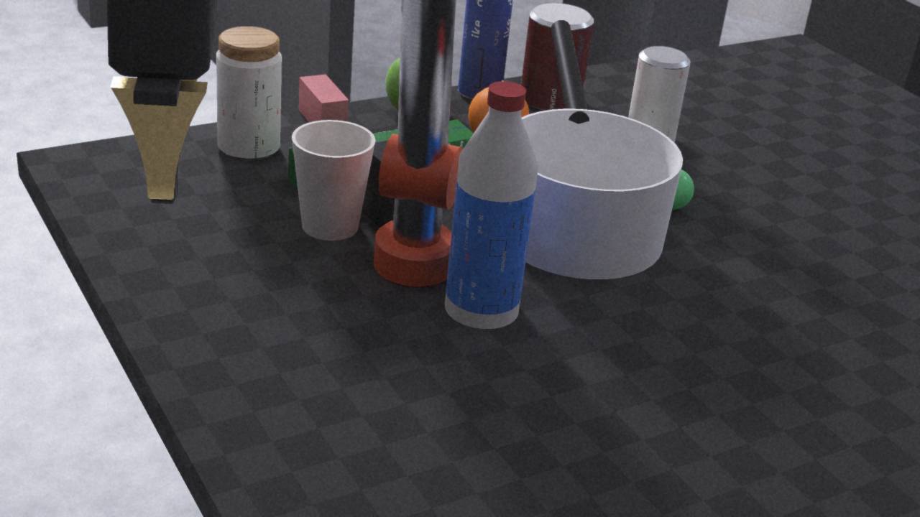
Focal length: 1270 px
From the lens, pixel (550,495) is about 0.92 meters away.
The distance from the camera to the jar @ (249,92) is 1.27 meters.
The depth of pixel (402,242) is 1.13 meters.
